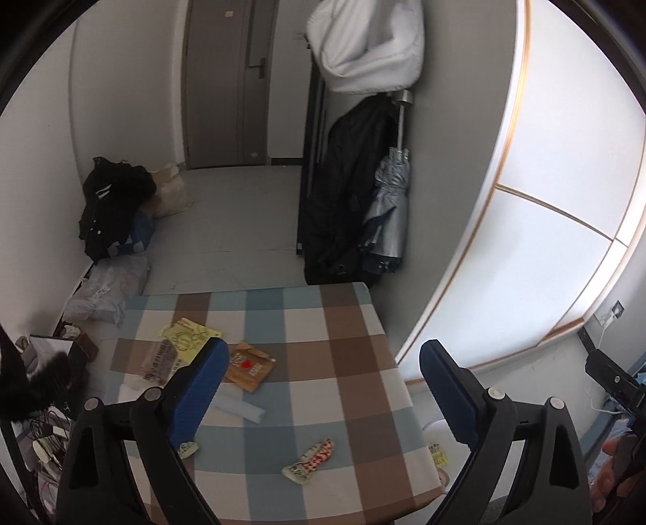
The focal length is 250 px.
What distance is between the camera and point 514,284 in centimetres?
38.6

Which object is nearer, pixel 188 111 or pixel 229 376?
pixel 229 376

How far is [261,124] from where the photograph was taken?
1.970 meters

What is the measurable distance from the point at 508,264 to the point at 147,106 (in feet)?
7.331

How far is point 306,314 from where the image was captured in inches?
15.61

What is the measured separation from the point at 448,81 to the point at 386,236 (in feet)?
0.916

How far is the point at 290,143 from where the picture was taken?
214.5 centimetres

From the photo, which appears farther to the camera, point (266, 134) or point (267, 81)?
point (266, 134)

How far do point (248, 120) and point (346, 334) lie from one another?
90.11 inches

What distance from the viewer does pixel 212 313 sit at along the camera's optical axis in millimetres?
376

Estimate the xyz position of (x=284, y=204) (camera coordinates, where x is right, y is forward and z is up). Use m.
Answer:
(-0.253, 1.600, 0.475)

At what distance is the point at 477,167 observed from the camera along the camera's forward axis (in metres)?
0.237

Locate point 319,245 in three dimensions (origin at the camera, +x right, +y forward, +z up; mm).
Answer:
(-6, 504, 60)

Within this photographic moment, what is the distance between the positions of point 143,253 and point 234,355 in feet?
3.885

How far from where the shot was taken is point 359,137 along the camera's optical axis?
0.374 meters

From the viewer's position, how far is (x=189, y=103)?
166.6cm

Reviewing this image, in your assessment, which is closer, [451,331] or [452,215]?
[452,215]

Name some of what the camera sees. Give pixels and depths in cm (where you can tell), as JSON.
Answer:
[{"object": "brown packet", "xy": [250, 366], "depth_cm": 31.3}, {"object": "clear printed bag", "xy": [158, 364]}, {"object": "small scrap", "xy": [188, 448], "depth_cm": 21.1}, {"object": "yellow wrapper", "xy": [190, 335], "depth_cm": 32.4}, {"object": "red-and-white crumpled wrapper", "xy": [311, 460], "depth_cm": 22.4}, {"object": "desk", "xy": [351, 323], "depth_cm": 39.0}]
